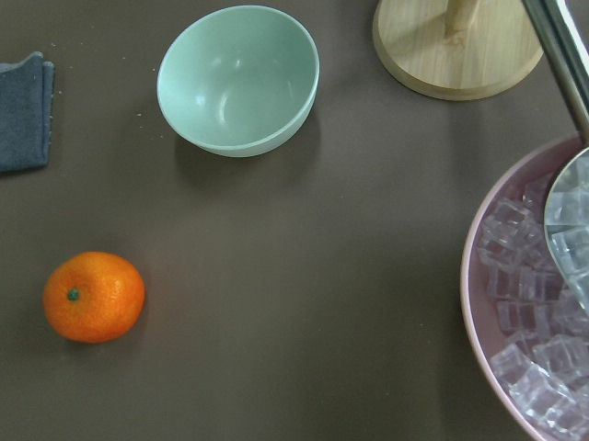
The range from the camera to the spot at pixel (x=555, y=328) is 0.262 m.
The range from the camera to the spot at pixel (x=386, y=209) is 0.352 m.
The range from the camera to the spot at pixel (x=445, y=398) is 0.306 m.
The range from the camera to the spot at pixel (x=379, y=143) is 0.369 m.
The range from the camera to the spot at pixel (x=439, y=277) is 0.330 m.
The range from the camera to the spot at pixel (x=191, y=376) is 0.340 m.
